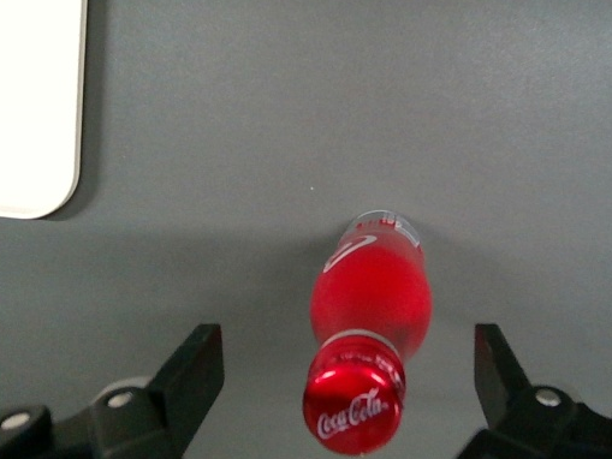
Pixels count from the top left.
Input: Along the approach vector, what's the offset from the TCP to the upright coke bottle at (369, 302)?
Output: 1.5 cm
